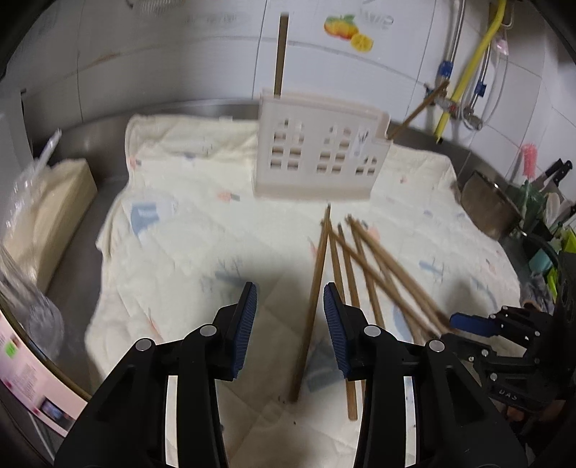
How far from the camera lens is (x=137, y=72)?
0.207 metres

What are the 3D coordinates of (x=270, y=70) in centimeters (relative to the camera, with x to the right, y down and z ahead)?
(-3.0, -25.0, 27.3)

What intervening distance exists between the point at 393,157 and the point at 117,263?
1.600 feet

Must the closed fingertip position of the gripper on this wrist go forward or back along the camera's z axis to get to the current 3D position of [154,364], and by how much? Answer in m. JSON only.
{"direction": "back", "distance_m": 0.074}

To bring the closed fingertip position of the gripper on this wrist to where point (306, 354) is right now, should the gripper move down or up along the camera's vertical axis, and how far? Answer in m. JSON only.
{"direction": "down", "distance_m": 0.063}

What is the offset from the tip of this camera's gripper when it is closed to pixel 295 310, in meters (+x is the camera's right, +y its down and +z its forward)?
(0.005, 0.034, 0.057)

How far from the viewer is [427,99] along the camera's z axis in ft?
0.591

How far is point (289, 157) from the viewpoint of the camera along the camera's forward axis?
0.255 m

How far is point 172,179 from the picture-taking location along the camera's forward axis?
0.276 meters

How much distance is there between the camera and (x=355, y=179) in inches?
11.68

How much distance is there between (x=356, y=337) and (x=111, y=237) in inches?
9.86

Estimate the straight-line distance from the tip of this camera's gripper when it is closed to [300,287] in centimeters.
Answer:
7.8

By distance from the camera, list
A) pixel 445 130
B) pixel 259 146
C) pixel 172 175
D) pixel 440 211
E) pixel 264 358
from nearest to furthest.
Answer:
pixel 264 358, pixel 259 146, pixel 172 175, pixel 440 211, pixel 445 130

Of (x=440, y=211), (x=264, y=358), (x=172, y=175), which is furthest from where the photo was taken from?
(x=440, y=211)

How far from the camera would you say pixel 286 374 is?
145mm

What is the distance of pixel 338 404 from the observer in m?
0.130

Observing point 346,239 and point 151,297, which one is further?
point 346,239

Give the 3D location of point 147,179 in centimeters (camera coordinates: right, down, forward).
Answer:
(-20.6, -7.7, 26.6)

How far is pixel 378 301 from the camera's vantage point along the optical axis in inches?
8.03

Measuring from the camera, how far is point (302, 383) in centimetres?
14.1

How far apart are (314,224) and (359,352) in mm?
208

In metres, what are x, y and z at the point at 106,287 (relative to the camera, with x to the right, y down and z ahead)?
(-0.182, 0.055, 0.158)

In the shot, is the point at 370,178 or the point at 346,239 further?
the point at 370,178

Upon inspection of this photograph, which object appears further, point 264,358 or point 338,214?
point 338,214

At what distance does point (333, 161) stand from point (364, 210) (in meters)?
0.090

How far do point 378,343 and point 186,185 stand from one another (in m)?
0.290

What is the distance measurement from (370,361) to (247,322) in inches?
2.19
